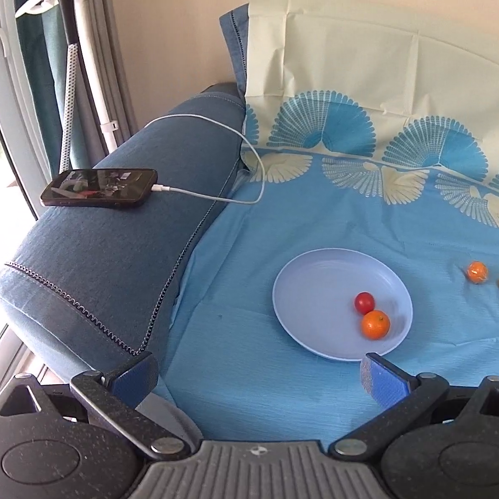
If you tore the picture into two strips with a vertical tear separating the phone from the small red tomato at (364, 303), which strip would the phone be on, the left or right strip?
A: left
B: right
Answer:
A
To wedge a folded napkin into the gap between the phone and the small red tomato at (364, 303), which side of the phone should it go against, from the camera's view: right or left?
A: right
B: left
Answer:
A
